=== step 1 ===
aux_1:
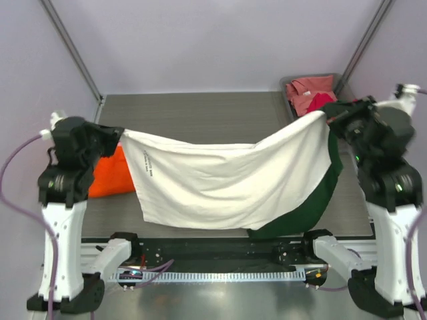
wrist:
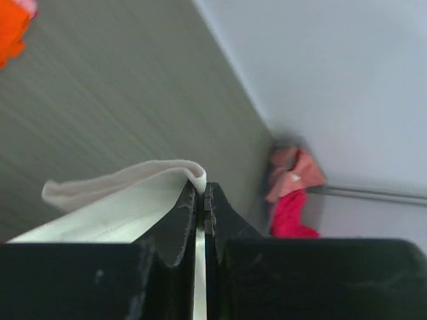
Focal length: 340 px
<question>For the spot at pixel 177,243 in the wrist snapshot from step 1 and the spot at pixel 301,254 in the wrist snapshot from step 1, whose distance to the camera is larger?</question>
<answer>Of the spot at pixel 177,243 in the wrist snapshot from step 1 and the spot at pixel 301,254 in the wrist snapshot from step 1, the camera is farther from the spot at pixel 177,243 in the wrist snapshot from step 1.</answer>
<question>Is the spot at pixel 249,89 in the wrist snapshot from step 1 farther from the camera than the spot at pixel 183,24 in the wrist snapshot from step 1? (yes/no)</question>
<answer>yes</answer>
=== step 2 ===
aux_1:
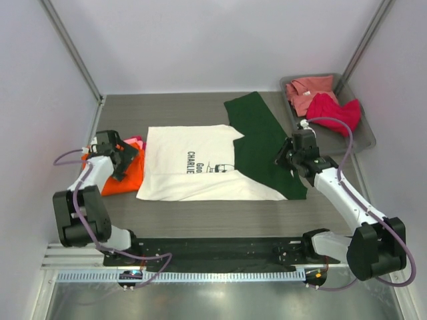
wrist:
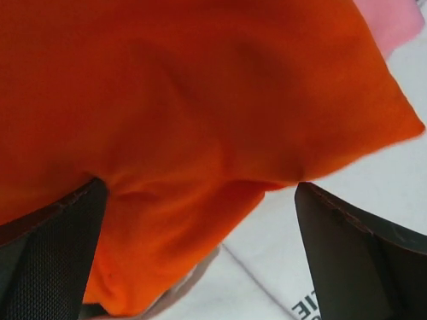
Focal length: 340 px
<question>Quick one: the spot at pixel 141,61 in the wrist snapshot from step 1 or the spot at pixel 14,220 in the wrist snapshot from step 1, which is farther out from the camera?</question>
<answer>Given the spot at pixel 14,220 in the wrist snapshot from step 1 and the spot at pixel 141,61 in the wrist snapshot from step 1, the farther one from the lens is the spot at pixel 141,61 in the wrist snapshot from step 1.</answer>
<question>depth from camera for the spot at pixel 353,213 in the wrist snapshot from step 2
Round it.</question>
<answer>The spot at pixel 353,213 in the wrist snapshot from step 2 appears at a camera distance of 11 centimeters.</answer>
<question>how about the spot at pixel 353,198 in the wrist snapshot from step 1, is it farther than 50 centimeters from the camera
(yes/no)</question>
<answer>yes</answer>
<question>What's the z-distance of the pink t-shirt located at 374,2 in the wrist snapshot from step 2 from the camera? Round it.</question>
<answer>The camera is separated from the pink t-shirt located at 374,2 in the wrist snapshot from step 2 by 13 centimeters.</answer>
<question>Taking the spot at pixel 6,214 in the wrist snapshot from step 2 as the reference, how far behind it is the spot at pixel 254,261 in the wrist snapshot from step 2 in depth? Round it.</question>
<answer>The additional distance from the camera to the spot at pixel 254,261 in the wrist snapshot from step 2, beyond the spot at pixel 6,214 in the wrist snapshot from step 2, is 13 centimeters.</answer>
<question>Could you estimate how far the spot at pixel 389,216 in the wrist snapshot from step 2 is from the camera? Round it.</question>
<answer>The spot at pixel 389,216 in the wrist snapshot from step 2 has a depth from the camera of 31 centimeters.</answer>
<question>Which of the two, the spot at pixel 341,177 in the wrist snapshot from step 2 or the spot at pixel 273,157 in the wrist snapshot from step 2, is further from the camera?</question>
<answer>Comparing how far the spot at pixel 341,177 in the wrist snapshot from step 2 and the spot at pixel 273,157 in the wrist snapshot from step 2 are from the camera, the farther is the spot at pixel 341,177 in the wrist snapshot from step 2.</answer>
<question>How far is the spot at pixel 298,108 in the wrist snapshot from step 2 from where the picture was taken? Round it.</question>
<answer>From the lens, the spot at pixel 298,108 in the wrist snapshot from step 2 is about 14 centimeters away.</answer>
